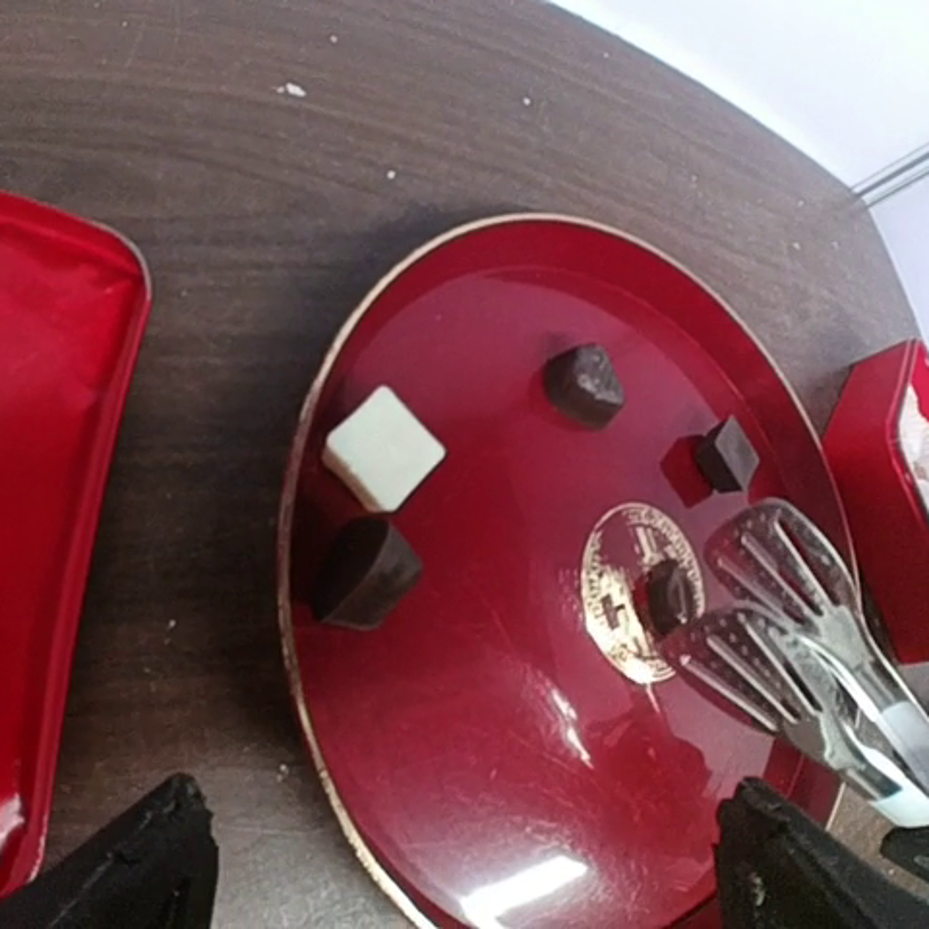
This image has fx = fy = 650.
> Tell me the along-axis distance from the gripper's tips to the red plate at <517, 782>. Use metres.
0.074 metres.
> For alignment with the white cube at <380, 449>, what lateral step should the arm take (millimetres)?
Left by 24 millimetres.
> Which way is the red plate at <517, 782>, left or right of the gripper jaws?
Right.
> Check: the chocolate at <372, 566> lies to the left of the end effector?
Yes.
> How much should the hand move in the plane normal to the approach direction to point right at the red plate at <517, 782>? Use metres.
Right by 0.017 metres, down by 0.080 metres.
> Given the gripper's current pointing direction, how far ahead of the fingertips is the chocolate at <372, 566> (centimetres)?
6.9 centimetres.
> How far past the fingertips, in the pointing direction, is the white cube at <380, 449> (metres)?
0.104 metres.
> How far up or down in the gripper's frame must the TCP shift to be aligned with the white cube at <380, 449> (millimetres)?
Up by 21 millimetres.
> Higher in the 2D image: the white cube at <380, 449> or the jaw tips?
The white cube at <380, 449>.
